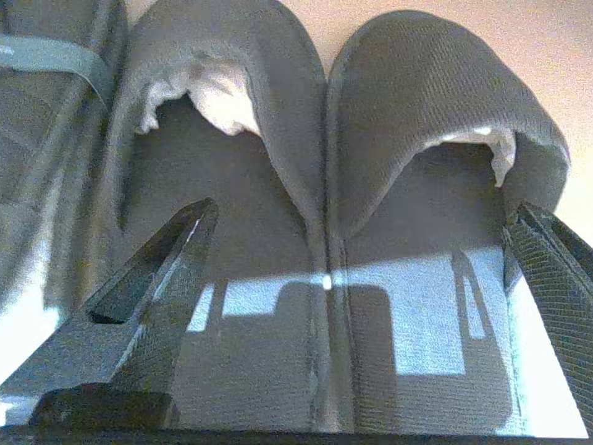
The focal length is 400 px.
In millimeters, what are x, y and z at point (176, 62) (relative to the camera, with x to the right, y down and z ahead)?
(-48, -65, 169)

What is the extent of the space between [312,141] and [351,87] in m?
0.05

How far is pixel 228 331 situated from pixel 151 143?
3.98 inches

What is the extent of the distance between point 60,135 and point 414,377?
0.606ft

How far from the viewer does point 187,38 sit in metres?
0.17

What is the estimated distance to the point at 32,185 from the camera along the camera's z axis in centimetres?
17.4

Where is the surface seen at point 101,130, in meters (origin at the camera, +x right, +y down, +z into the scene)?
(-0.094, -0.044, 0.203)

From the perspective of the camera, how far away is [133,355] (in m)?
0.07

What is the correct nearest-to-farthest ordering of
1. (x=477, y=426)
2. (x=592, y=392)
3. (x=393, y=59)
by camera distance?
(x=592, y=392), (x=477, y=426), (x=393, y=59)

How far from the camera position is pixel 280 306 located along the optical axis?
0.17m

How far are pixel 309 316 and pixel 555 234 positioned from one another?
10.2 cm

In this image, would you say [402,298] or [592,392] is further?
[402,298]

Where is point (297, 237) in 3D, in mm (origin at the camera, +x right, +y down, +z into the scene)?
(1, 7, 185)

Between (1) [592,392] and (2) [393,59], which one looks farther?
(2) [393,59]

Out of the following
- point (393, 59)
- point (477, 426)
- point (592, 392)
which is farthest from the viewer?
point (393, 59)

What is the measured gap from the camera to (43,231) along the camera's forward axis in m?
0.17

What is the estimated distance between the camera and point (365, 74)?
0.22m

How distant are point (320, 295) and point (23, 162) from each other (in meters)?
0.14

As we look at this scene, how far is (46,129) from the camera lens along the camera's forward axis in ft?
0.61

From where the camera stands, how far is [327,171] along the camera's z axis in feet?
0.67

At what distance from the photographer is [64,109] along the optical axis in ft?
0.63

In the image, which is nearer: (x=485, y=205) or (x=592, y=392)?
(x=592, y=392)

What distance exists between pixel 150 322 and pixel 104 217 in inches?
4.71
